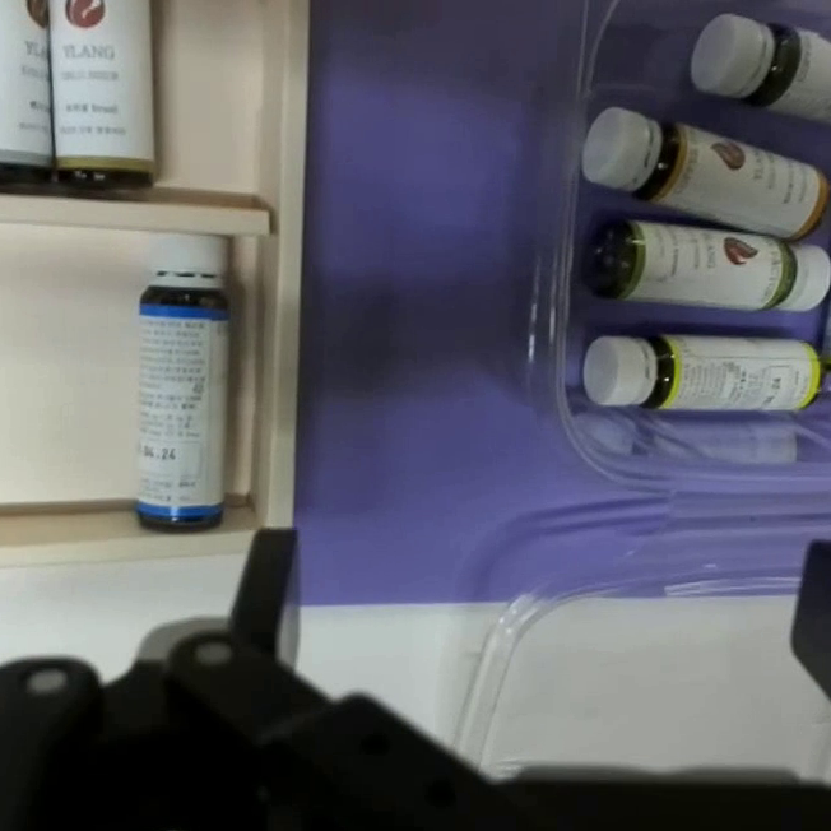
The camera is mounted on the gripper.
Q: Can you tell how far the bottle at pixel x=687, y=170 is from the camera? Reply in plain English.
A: The bottle at pixel x=687, y=170 is at a depth of 275 mm.
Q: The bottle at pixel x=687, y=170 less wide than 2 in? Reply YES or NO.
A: YES
